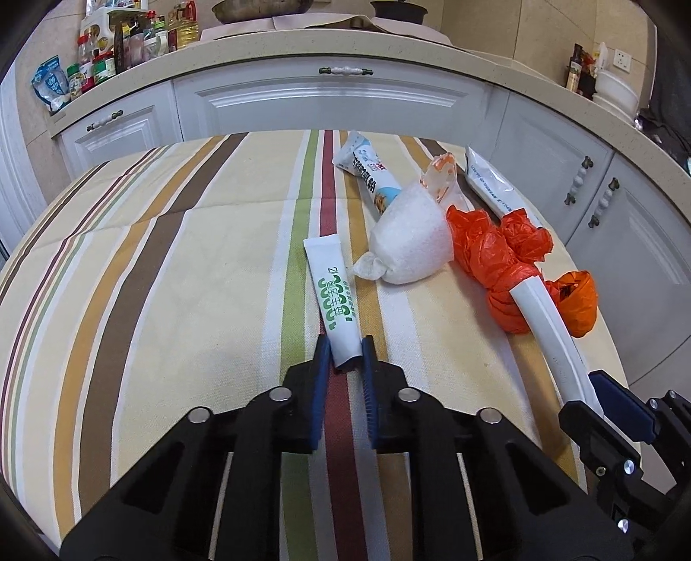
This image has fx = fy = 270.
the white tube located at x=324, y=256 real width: 0.7 in
